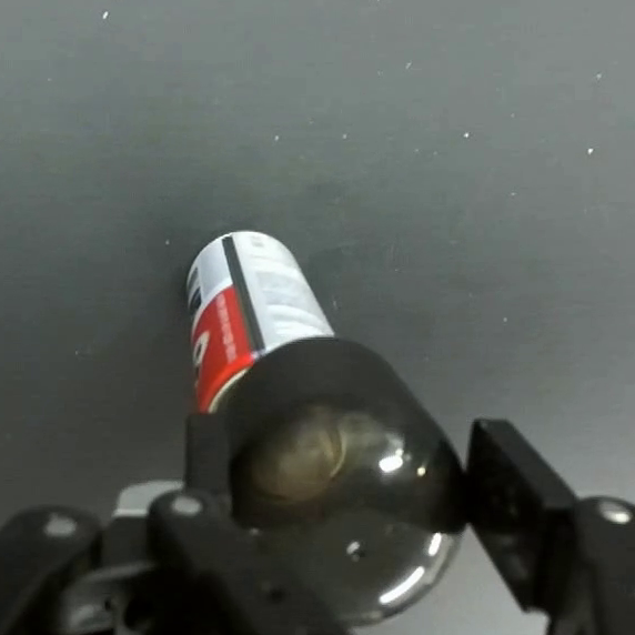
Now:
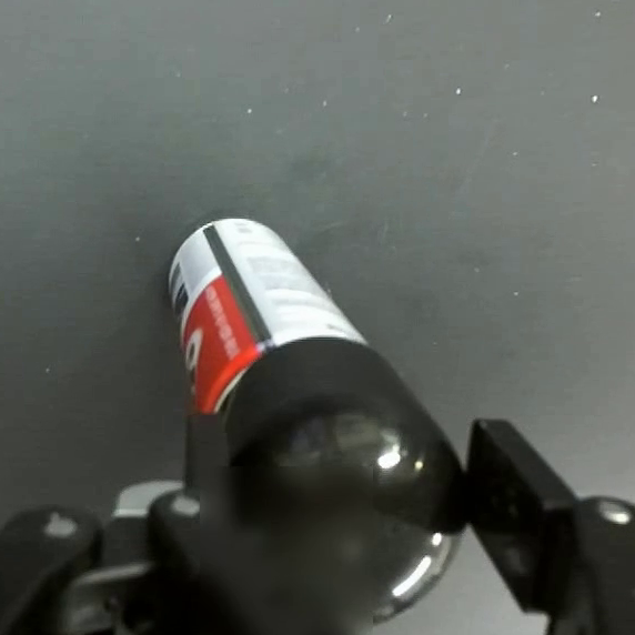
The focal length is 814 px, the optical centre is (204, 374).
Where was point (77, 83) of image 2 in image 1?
[120, 103]
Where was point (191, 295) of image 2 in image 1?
[204, 300]
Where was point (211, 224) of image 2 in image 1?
[229, 235]
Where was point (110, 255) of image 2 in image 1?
[138, 258]
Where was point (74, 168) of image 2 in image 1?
[112, 177]
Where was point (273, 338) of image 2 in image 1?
[267, 347]
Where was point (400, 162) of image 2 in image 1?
[409, 193]
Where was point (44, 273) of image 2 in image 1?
[78, 270]
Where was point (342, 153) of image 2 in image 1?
[356, 181]
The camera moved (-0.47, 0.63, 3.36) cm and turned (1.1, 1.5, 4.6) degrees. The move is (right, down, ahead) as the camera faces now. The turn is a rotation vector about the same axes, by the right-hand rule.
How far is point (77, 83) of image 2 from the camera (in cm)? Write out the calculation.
In image 1: (120, 103)
Lens distortion: small
Without the rotation = (120, 103) rotated by (-1.1, -1.5, -4.6) degrees = (78, 128)
Parallax in y = 128 - 83 = 45 px
Pixels from centre = 128 - 374 = -246 px
Depth = (focal length * move down - pixels from centre * move ahead) / parallax = (814 * 0.63 - (-246) * 3.36) / 45 = (512.82 - (-826.56)) / 45 = 1339.38 / 45 = 29.8 cm
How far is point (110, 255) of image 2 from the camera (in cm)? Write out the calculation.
In image 1: (138, 258)
Lens distortion: small
Without the rotation = (138, 258) rotated by (-1.1, -1.5, -4.6) degrees = (108, 280)
Parallax in y = 280 - 255 = 25 px
Pixels from centre = 280 - 374 = -94 px
Depth = (focal length * move down - pixels from centre * move ahead) / parallax = (814 * 0.63 - (-94) * 3.36) / 25 = (512.82 - (-315.84)) / 25 = 828.66 / 25 = 33.1 cm
